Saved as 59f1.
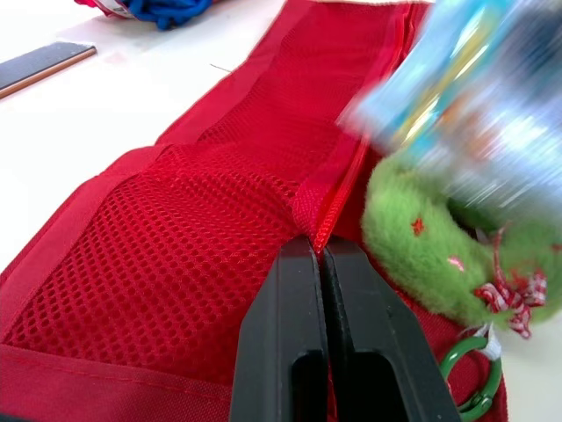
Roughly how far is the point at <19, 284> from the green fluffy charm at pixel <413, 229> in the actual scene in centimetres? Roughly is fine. 13
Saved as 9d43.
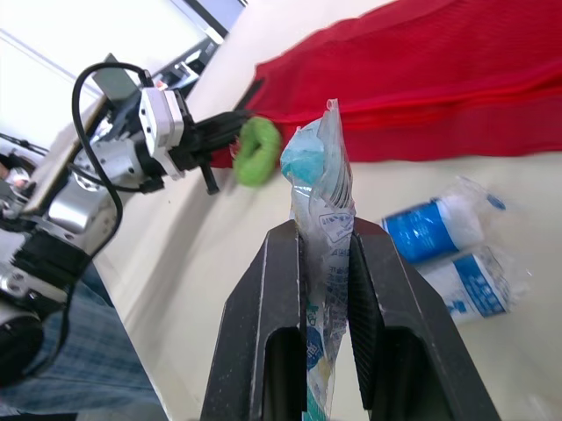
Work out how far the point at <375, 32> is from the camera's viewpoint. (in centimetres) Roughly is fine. 30
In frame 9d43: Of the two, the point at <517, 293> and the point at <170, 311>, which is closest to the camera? point at <517, 293>
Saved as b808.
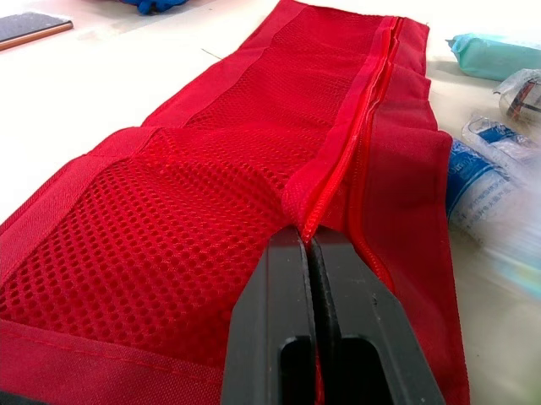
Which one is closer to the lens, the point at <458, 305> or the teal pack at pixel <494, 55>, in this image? point at <458, 305>
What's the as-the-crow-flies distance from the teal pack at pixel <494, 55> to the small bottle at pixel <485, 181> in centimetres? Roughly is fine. 19
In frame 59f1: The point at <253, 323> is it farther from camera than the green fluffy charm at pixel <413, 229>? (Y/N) N
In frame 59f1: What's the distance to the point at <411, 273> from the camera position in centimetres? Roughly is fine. 10
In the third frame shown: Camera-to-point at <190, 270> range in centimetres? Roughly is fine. 10
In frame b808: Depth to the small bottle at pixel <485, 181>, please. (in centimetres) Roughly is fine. 14
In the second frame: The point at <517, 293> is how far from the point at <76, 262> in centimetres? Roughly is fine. 35
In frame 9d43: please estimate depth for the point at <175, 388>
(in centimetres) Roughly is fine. 29
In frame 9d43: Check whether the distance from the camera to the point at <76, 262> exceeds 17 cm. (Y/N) Y
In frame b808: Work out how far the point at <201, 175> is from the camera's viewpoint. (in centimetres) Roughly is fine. 14
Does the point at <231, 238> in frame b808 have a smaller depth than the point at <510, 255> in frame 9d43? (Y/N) Y
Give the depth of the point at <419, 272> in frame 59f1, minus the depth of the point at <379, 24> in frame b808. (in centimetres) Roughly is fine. -20
